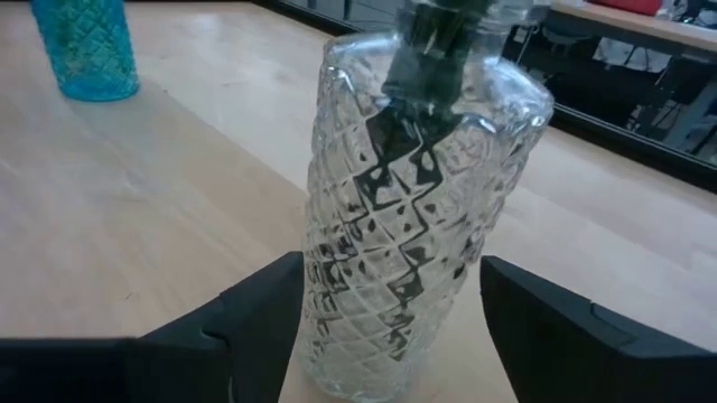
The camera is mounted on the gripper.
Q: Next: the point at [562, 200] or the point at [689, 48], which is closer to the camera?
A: Between the point at [562, 200] and the point at [689, 48], the lens is nearest to the point at [562, 200].
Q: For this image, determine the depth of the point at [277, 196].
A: The depth of the point at [277, 196] is 223 mm.
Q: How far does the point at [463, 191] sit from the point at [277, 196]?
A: Measured point to point, the point at [277, 196] and the point at [463, 191] are 159 mm apart.
